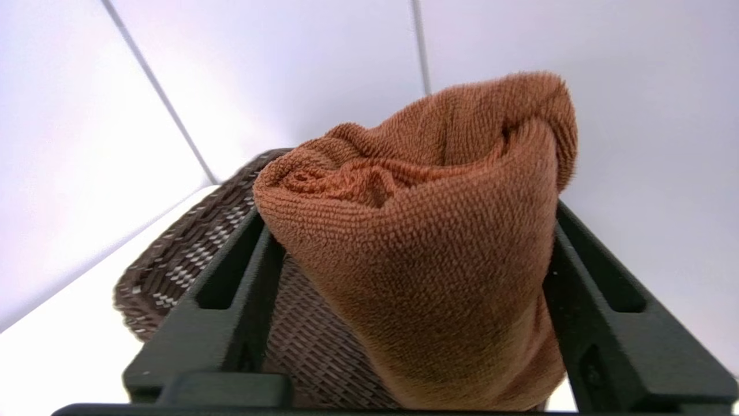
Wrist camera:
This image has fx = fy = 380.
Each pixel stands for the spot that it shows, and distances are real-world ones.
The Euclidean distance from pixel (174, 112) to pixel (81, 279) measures 23.9 centimeters.
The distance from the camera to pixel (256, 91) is 36.2 centimeters.
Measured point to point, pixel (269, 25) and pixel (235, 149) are 21.1 centimeters apart.
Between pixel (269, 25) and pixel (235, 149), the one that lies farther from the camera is pixel (235, 149).
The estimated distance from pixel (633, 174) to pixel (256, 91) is 31.5 centimeters.
